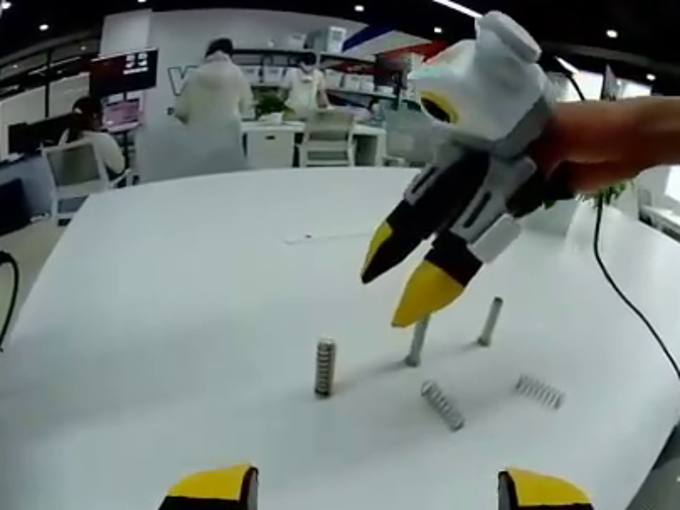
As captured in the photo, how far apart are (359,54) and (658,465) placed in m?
6.49

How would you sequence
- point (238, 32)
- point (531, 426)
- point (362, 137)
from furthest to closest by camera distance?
point (238, 32)
point (362, 137)
point (531, 426)

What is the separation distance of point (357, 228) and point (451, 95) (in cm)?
51.7

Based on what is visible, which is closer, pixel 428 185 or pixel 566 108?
pixel 566 108

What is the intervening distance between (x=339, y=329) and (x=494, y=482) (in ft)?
0.75

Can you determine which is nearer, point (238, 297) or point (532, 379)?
point (532, 379)

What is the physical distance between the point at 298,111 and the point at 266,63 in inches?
92.11

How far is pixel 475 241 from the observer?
0.20 metres

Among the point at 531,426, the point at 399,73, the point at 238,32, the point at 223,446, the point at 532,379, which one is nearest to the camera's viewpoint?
the point at 223,446

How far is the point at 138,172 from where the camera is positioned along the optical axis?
109.2 cm

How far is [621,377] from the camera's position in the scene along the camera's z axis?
318 millimetres

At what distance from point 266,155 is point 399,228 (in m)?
2.96

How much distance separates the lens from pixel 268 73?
521.4 centimetres

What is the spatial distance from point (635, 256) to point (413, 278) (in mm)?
1017

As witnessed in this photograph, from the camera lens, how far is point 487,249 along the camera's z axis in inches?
7.84

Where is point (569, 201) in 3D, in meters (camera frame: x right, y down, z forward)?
(0.592, -0.165, 0.789)

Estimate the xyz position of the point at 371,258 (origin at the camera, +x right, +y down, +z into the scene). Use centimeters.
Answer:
(2.3, 0.2, 26.5)

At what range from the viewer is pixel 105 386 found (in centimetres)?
27.4

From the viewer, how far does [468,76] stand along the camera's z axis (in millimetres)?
169

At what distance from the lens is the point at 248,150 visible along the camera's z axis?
2.94 metres

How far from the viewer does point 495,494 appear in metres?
0.20

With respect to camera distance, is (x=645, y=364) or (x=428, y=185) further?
(x=645, y=364)

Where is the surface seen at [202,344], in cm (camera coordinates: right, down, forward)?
(-14.6, 8.8, 34.5)
